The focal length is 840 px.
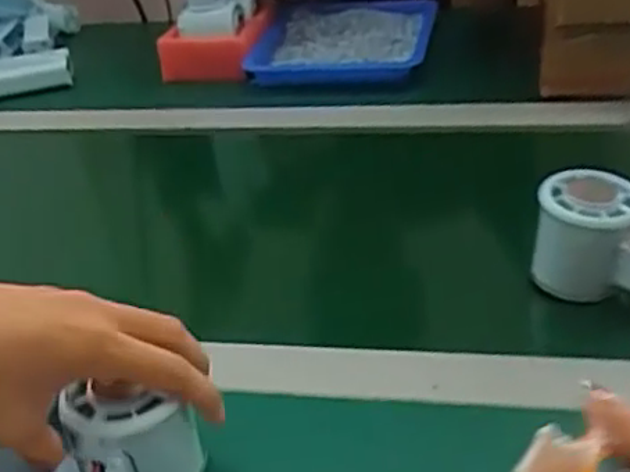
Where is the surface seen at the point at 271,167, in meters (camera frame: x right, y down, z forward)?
(-0.059, -0.090, 1.133)

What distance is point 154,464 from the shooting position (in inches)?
14.37

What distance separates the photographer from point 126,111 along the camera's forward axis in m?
0.811

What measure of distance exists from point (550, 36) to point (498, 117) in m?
0.076

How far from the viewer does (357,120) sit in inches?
29.62

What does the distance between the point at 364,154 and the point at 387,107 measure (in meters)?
0.347

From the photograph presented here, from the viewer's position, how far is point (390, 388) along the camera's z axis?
45.0 centimetres

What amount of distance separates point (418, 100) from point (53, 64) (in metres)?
0.405

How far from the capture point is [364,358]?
0.468 metres

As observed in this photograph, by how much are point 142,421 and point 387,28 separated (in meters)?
0.630

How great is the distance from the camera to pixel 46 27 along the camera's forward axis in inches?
40.69

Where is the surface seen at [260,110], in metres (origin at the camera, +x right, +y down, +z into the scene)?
(-0.052, -0.116, 0.799)

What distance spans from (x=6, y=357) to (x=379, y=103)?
1.750 ft

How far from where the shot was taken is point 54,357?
0.321 metres

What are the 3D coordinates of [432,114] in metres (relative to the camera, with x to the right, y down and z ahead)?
(0.102, -0.105, 0.747)

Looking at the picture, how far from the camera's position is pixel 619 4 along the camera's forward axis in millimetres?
690

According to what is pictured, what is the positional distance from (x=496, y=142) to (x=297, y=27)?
0.303 m

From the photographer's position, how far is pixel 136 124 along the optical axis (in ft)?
2.665
